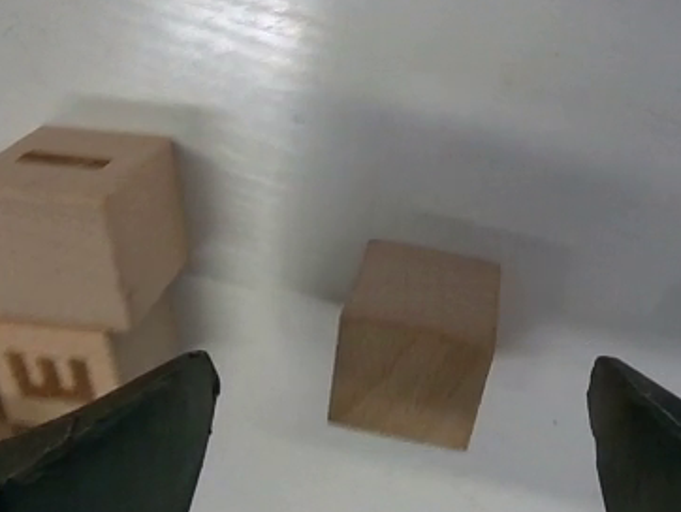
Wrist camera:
Q: Is the strip of image to the left of the tower wider than the strip to its right?
A: no
Q: Does the tower sit sideways between the single wood block at (414, 341) and the image's right edge?
A: no
